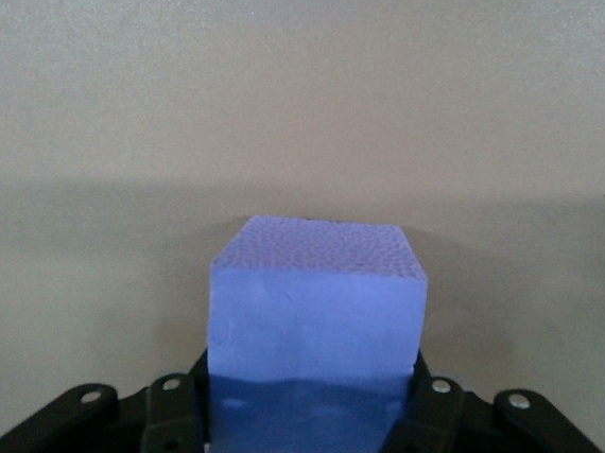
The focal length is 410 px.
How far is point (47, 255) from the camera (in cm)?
18.1
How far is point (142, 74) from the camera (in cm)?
16.6
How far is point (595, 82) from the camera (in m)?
0.168
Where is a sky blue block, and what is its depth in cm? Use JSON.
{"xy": [316, 301], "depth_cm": 11.6}
